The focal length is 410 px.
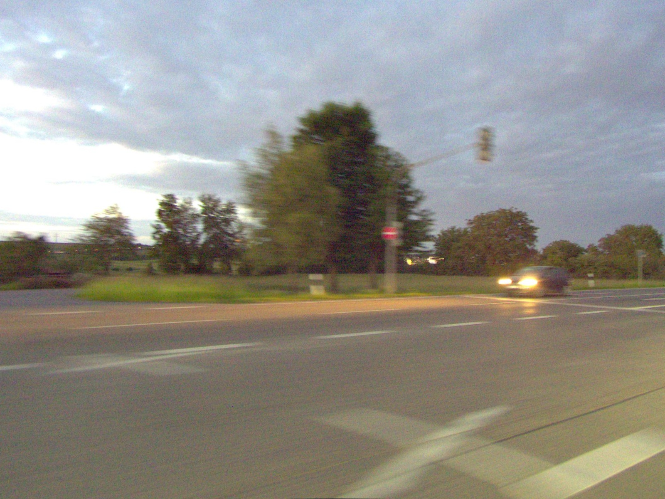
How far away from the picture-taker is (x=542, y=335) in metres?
7.92

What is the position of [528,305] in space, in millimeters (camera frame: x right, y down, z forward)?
(6742, 1860, 13942)

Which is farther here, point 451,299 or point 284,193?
point 284,193

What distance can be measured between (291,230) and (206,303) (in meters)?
7.23

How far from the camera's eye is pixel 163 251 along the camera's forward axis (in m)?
70.3

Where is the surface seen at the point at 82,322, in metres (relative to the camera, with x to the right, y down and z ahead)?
(-5.80, 1.63, 9.60)

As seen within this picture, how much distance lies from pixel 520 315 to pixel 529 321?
4.08ft

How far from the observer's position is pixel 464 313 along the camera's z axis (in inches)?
454

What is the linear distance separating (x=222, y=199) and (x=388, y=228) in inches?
2191

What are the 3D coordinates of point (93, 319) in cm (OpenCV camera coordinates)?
(-578, 163, 1001)

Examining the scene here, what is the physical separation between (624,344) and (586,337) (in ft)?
2.51

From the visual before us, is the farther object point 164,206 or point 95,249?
point 164,206

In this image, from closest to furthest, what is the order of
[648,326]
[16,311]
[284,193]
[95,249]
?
1. [648,326]
2. [16,311]
3. [284,193]
4. [95,249]

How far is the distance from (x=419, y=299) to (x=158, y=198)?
204 ft

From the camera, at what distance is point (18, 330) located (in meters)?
8.51

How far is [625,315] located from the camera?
37.0 feet

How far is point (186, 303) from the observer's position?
14.0m

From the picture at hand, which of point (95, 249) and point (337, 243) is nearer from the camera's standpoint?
point (337, 243)

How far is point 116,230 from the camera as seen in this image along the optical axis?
61542 mm

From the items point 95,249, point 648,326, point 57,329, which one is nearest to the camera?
point 57,329

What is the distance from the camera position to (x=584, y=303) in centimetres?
1493

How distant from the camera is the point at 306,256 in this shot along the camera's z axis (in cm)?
2629

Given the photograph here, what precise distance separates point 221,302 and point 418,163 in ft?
33.6
